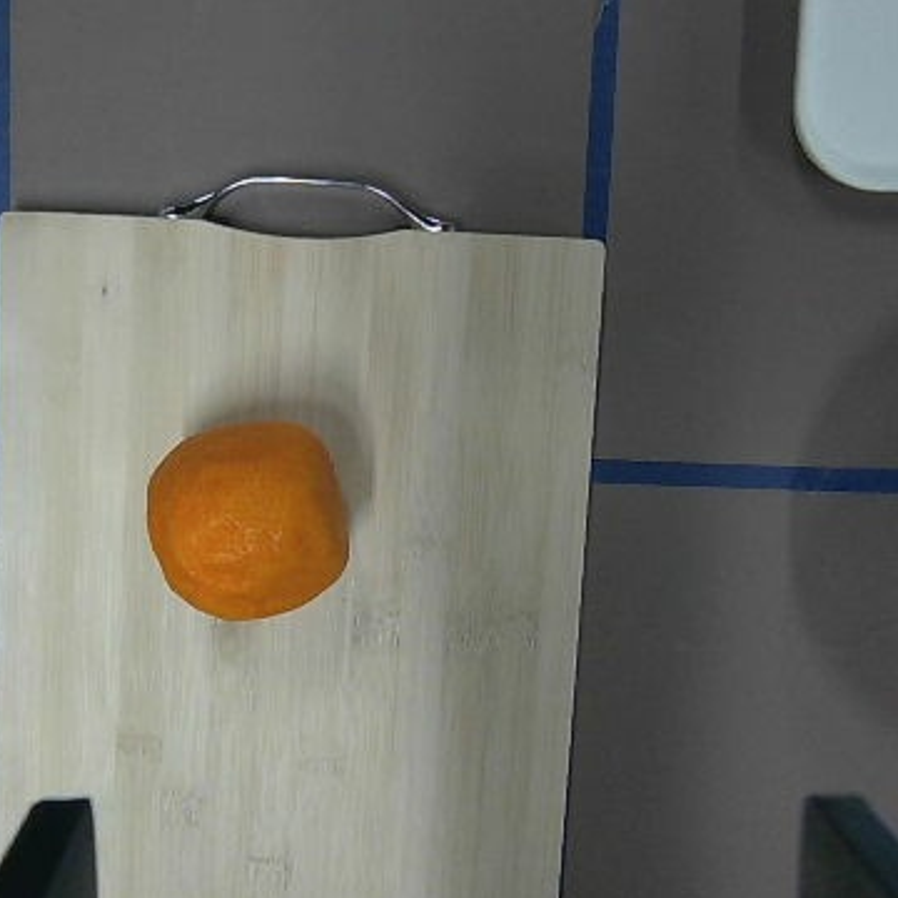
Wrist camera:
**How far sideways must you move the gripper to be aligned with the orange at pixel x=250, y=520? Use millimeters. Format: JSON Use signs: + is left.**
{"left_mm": 48}

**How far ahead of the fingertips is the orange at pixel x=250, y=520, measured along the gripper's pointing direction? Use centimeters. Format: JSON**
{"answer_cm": 25.2}

